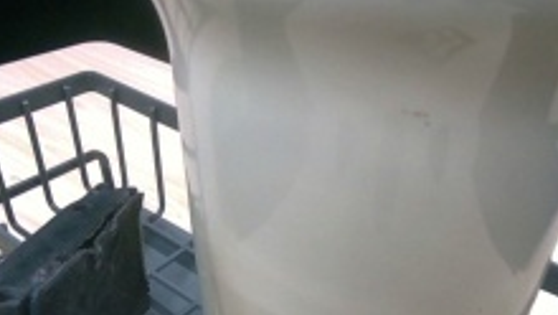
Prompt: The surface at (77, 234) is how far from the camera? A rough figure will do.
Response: 8 centimeters.

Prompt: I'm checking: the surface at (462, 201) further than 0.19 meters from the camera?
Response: No.

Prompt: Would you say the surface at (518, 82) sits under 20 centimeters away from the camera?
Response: Yes.

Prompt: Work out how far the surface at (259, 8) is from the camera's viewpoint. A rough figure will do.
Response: 7 centimeters.

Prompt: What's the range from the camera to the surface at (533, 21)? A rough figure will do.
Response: 6 centimeters.

